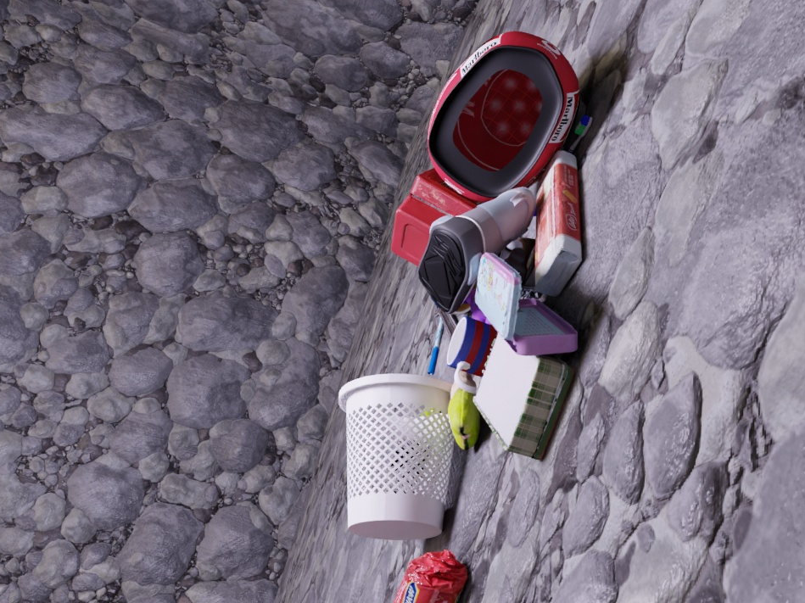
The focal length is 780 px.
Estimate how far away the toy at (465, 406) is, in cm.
110.3
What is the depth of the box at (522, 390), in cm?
93.4
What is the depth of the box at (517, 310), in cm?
92.6
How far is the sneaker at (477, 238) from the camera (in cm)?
113.8
